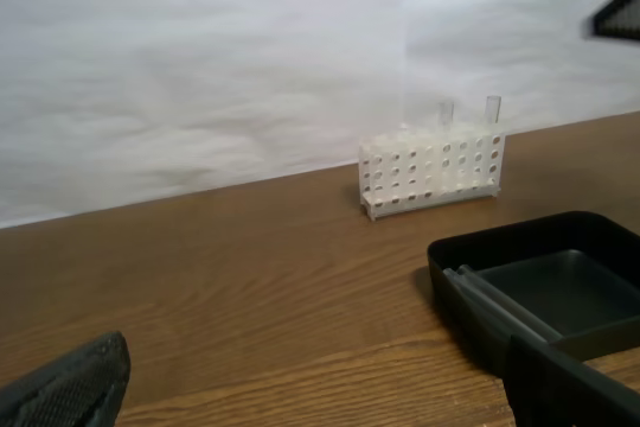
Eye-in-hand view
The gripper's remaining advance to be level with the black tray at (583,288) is 22.3 cm.
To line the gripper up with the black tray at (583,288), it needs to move 23.1 cm right.
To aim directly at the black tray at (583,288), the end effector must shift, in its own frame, down.
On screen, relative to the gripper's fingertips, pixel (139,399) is lower.
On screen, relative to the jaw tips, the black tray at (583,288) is higher.
